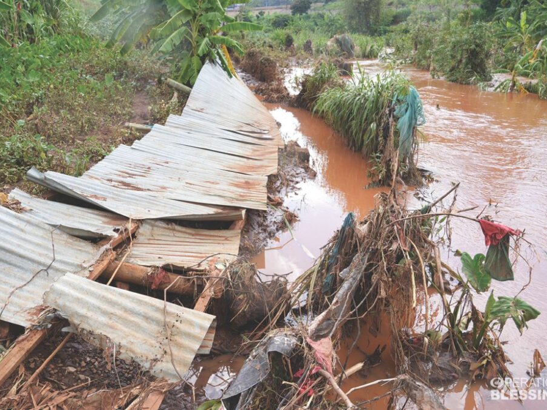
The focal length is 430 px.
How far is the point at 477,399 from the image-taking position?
10.6 ft

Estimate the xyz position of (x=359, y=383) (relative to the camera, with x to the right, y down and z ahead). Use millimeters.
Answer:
(666, 1388, 3336)

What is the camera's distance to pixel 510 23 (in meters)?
14.9

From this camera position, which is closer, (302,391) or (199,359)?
(302,391)

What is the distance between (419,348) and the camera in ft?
10.9

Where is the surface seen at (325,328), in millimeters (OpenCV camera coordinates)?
(312, 745, 2583)

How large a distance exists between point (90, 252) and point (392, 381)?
8.36 ft

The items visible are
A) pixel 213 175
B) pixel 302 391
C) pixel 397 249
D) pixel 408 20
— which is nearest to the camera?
pixel 302 391

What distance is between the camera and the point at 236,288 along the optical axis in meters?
3.36

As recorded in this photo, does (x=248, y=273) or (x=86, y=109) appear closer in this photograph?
(x=248, y=273)

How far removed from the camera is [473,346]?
3371 millimetres

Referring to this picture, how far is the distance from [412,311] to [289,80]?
12.2 meters

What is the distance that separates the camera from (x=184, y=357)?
263 centimetres

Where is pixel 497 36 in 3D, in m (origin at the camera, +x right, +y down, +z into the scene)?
(8.39, -6.32, 16.34)

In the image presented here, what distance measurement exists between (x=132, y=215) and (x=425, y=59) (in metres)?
16.5

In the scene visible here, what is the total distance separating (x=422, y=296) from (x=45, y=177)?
12.4 ft

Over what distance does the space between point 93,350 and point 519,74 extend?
49.3 ft

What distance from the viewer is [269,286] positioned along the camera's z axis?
11.6 feet

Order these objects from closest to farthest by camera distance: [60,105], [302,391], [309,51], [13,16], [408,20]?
[302,391], [60,105], [13,16], [309,51], [408,20]

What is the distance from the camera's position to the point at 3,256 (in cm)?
312

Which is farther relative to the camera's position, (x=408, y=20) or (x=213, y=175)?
(x=408, y=20)

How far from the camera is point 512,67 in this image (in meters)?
14.7

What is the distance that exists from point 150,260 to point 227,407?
1.59 metres
